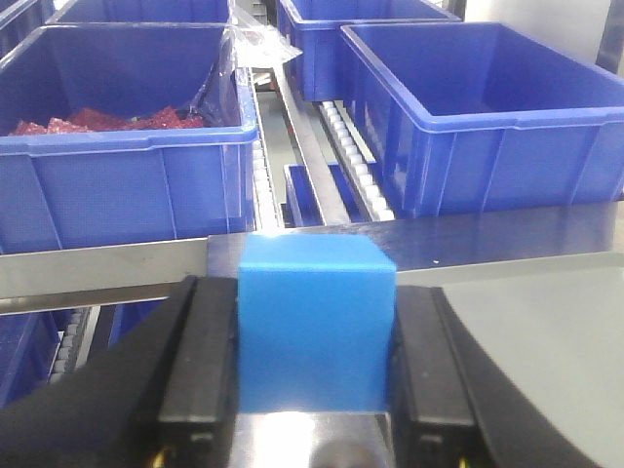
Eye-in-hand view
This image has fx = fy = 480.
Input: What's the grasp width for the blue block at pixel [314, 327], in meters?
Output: 0.033 m, roughly.
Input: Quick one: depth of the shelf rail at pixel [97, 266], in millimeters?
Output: It's 599 mm away.
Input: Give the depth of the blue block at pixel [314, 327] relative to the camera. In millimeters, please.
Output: Around 102 mm.
